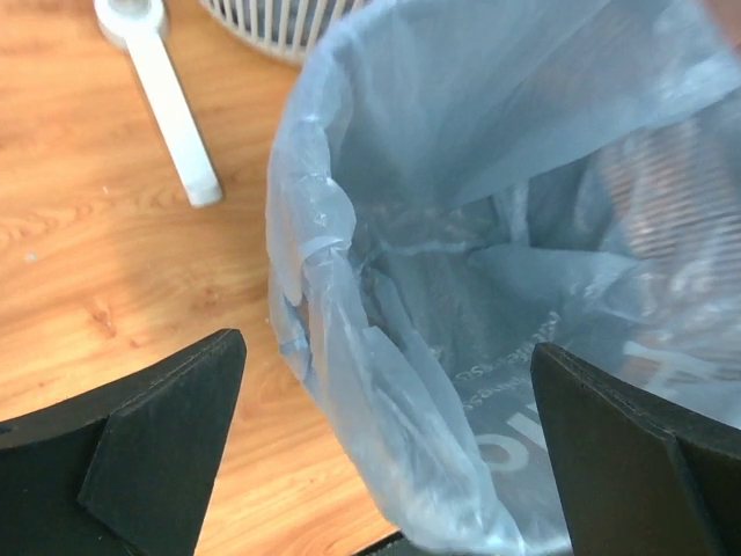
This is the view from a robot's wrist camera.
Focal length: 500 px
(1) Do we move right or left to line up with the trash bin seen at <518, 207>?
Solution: right
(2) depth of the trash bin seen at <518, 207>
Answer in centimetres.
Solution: 39.6
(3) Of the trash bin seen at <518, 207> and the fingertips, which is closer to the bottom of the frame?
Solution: the fingertips
